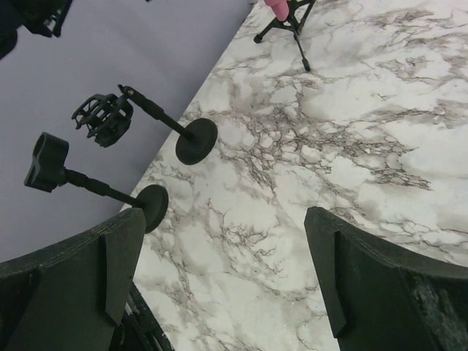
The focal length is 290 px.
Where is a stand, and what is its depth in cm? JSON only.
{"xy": [47, 173], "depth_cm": 44.8}
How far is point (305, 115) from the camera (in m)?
0.48
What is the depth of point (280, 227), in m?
0.42
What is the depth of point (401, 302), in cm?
6.4
